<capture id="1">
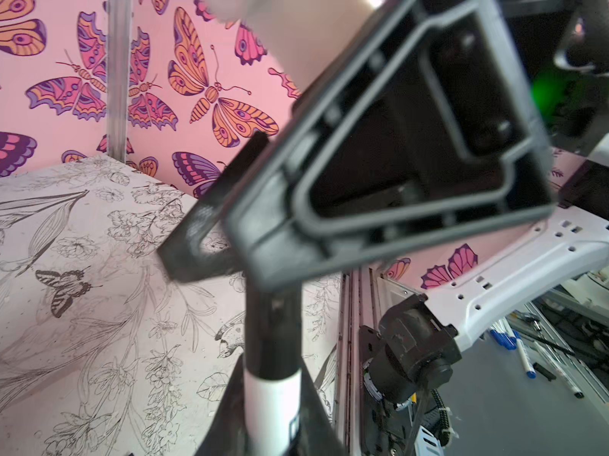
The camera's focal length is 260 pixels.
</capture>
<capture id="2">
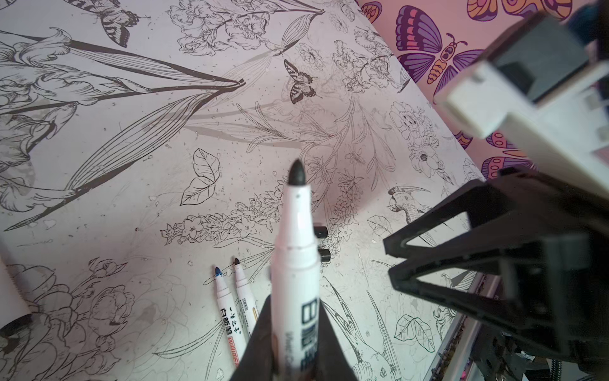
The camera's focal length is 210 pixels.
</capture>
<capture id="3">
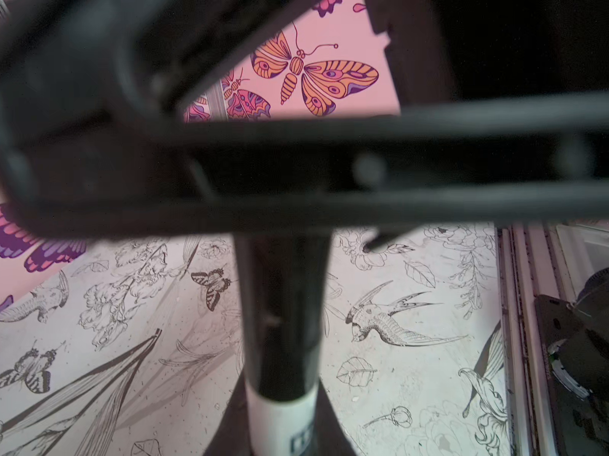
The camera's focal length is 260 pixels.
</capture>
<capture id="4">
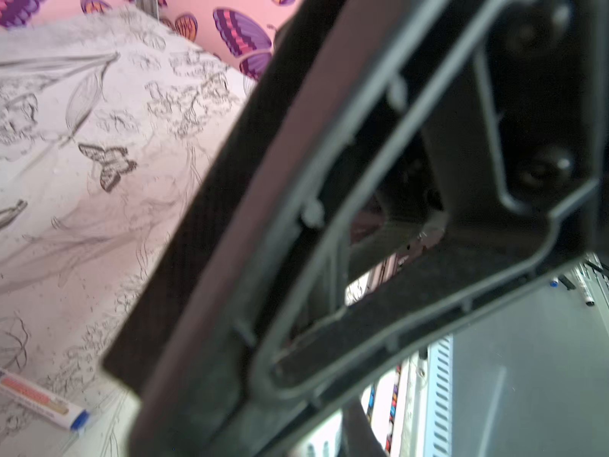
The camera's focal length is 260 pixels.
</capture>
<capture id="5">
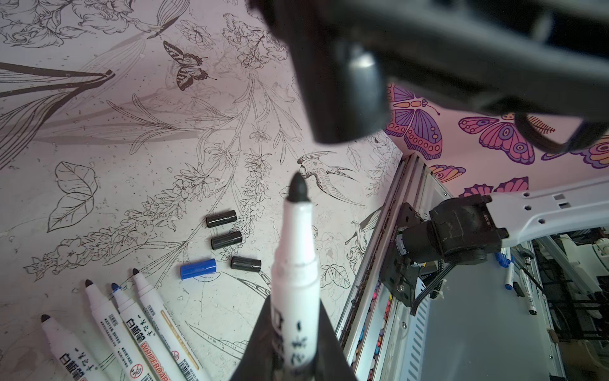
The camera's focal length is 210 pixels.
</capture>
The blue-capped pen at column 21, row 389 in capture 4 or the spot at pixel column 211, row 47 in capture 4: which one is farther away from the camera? the spot at pixel column 211, row 47 in capture 4
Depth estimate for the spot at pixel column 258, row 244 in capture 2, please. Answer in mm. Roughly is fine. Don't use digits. two hundred thirty-two millimetres
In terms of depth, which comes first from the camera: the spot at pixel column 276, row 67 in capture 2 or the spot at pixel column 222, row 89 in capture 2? the spot at pixel column 222, row 89 in capture 2
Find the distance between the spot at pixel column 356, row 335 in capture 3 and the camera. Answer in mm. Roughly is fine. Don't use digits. three hundred sixty-six millimetres
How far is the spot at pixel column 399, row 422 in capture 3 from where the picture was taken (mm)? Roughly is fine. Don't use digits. two hundred ninety-seven millimetres
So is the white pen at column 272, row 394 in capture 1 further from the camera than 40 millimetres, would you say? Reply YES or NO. YES
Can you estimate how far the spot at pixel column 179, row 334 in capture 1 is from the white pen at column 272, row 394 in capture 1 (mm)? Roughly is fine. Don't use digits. three hundred fifty millimetres
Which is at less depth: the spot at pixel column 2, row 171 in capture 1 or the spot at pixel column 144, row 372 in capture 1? the spot at pixel column 144, row 372 in capture 1
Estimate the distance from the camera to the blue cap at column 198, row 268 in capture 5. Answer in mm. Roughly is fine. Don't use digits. two hundred twenty-three millimetres
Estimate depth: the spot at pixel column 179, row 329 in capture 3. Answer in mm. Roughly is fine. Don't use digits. three hundred sixty-eight millimetres
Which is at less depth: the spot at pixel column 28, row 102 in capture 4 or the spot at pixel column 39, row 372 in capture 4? the spot at pixel column 39, row 372 in capture 4
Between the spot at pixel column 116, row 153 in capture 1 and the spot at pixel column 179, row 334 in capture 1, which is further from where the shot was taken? the spot at pixel column 116, row 153 in capture 1
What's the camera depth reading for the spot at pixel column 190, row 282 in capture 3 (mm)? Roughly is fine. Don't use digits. four hundred thirty millimetres
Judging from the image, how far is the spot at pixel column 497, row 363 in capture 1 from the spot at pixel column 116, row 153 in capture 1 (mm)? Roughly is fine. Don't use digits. one thousand thirty-one millimetres
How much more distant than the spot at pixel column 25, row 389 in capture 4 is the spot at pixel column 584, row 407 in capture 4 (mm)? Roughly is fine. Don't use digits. one hundred ninety-four millimetres
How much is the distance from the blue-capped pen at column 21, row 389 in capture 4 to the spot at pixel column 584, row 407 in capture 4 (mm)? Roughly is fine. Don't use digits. seven hundred forty-nine millimetres
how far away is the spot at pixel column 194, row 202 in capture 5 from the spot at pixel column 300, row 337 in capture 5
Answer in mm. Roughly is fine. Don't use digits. two hundred thirty-three millimetres
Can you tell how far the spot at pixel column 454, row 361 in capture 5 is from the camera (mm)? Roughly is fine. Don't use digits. three hundred sixty-six millimetres
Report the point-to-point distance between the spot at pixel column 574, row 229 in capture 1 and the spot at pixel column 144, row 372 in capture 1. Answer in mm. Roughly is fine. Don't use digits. five hundred twenty-three millimetres
